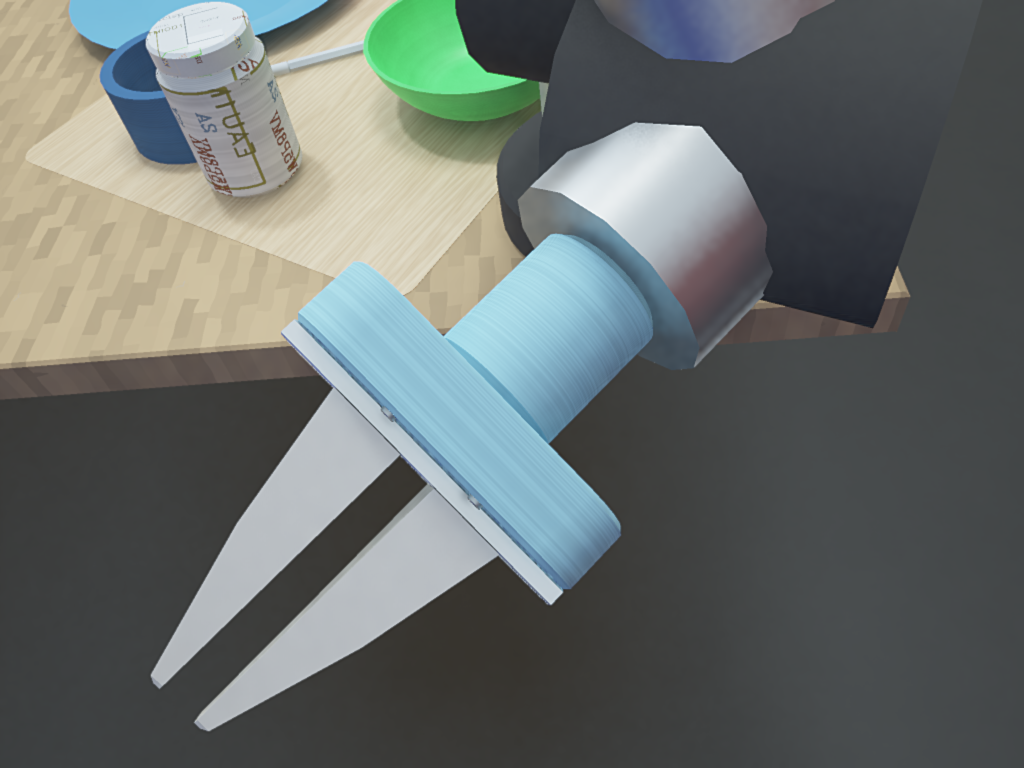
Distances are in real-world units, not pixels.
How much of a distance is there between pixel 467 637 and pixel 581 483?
0.851m

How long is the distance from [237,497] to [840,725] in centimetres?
83.3

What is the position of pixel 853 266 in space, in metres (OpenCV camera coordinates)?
(0.095, -0.033, 0.231)

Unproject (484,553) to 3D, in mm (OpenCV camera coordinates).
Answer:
(-8, 48, 233)

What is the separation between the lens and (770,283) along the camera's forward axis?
0.253 meters

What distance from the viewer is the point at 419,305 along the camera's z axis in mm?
438

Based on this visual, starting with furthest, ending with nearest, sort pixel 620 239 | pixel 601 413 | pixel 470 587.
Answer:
pixel 601 413, pixel 470 587, pixel 620 239

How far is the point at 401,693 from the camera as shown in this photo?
3.256 ft

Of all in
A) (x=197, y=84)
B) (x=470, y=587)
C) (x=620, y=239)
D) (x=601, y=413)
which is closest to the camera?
(x=620, y=239)

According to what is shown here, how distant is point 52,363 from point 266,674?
0.956 feet

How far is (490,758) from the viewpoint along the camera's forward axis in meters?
0.937

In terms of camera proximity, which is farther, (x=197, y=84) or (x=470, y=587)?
(x=470, y=587)

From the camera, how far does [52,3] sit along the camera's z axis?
70.6cm

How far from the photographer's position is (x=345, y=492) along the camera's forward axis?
23.1 centimetres

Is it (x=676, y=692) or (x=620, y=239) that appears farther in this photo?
(x=676, y=692)

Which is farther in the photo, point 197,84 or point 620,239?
point 197,84

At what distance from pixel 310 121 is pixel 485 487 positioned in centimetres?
40.8

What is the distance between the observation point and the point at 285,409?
1282 mm

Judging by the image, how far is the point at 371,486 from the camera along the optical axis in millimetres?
1178

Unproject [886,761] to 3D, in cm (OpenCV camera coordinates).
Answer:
(40.2, 40.6, 89.2)

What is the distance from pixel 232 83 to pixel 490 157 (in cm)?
15.2

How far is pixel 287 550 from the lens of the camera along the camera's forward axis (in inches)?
9.06

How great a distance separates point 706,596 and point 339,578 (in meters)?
0.866
